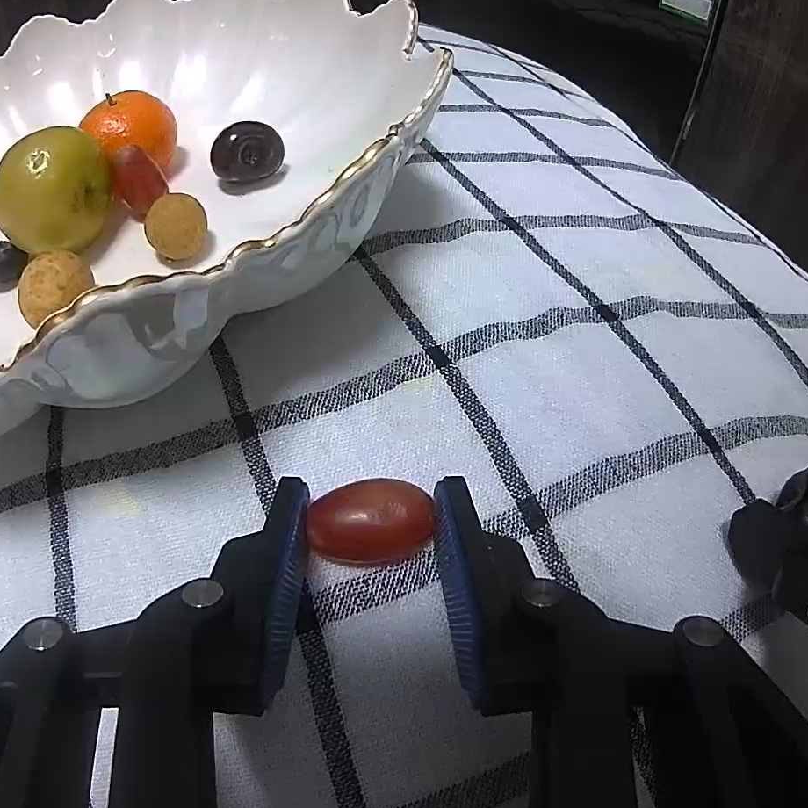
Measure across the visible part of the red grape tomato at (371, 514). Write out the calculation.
Physical size ≈ 2.0 cm
Endpoints: (371, 479), (371, 566)
Apparent size = 566 - 479 = 87 px
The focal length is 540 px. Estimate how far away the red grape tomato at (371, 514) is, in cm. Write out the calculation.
Distance from the camera = focal length × physical size / apparent size = 540 × 2.0 / 87 = 12.4 cm
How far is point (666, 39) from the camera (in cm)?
34.0
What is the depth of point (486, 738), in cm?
9.2
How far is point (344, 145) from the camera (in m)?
0.20
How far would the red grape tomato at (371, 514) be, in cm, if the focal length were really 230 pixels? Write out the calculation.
Distance from the camera = focal length × physical size / apparent size = 230 × 2.0 / 87 = 5.3 cm
